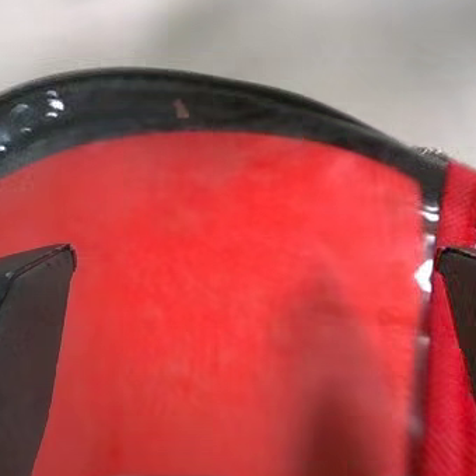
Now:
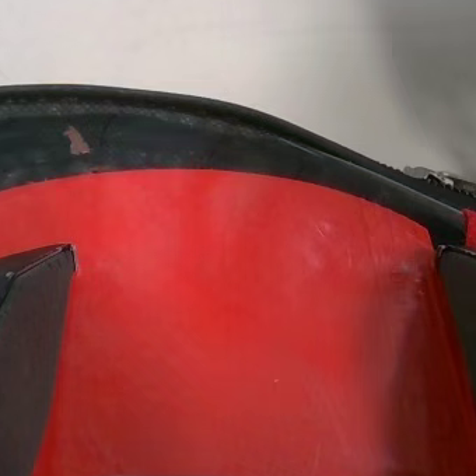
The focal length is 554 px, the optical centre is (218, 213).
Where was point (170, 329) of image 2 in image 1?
[248, 223]
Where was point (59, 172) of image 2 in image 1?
[176, 122]
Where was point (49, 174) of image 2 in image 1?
[169, 122]
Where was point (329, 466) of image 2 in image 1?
[351, 318]
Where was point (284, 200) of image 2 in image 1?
[336, 152]
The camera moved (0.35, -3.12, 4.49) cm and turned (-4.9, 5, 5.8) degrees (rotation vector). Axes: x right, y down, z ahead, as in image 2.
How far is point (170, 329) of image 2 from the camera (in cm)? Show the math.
In image 1: (248, 223)
Lens distortion: small
Corrected for the turn = (248, 223) rotated by (4.9, -5, -5.8) degrees = (198, 175)
Parallax in y = 175 - 329 = -154 px
Pixels from centre = 175 - 213 = -38 px
Depth = (focal length · move down - pixels from centre · move ahead) / parallax = (554 · (-3.12) - (-38) · 4.49) / (-154) = (-1728.48 - (-170.62)) / (-154) = -1557.86 / (-154) = 10.1 cm
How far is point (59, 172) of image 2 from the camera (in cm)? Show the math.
In image 1: (176, 122)
Lens distortion: small
Corrected for the turn = (176, 122) rotated by (4.9, -5, -5.8) degrees = (114, 79)
Parallax in y = 79 - 172 = -93 px
Pixels from centre = 79 - 213 = -134 px
Depth = (focal length · move down - pixels from centre · move ahead) / parallax = (554 · (-3.12) - (-134) · 4.49) / (-93) = (-1728.48 - (-601.66)) / (-93) = -1126.82 / (-93) = 12.1 cm
